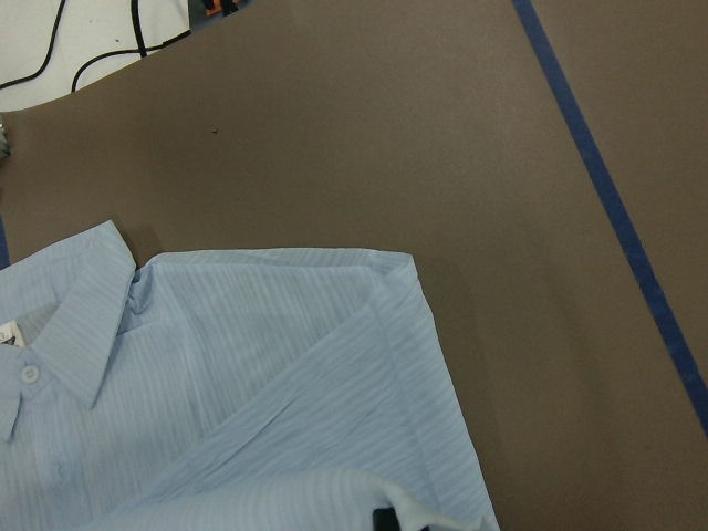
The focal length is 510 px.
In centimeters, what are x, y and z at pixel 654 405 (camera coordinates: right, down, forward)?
(15.7, 7.4, 26.8)

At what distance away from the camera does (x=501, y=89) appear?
1.031 ft

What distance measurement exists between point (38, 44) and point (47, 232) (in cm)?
29.1

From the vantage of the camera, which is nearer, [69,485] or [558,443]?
[558,443]

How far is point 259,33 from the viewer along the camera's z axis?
0.360 meters

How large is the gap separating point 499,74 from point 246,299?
21.2 centimetres

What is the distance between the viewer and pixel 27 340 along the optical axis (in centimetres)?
36.0

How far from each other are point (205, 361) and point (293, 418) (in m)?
0.069

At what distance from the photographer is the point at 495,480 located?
0.915ft

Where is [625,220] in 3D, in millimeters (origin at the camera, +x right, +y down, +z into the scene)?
(151, -24, 286)

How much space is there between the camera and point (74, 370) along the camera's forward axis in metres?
0.345

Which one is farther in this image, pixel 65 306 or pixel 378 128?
pixel 65 306

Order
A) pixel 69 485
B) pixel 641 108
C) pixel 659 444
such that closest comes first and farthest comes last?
pixel 659 444
pixel 641 108
pixel 69 485

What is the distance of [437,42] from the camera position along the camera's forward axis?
0.329 m

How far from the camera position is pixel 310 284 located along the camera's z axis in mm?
320

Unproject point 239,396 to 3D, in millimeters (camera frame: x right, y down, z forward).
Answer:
(-72, 83, 318)

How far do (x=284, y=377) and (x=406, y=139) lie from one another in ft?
0.546

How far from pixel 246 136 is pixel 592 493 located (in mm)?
299

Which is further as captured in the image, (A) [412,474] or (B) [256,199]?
(B) [256,199]

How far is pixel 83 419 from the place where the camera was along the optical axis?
0.340 m

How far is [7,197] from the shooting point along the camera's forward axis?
384mm

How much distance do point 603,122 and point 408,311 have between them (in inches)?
6.25

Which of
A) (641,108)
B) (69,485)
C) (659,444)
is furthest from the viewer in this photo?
(69,485)
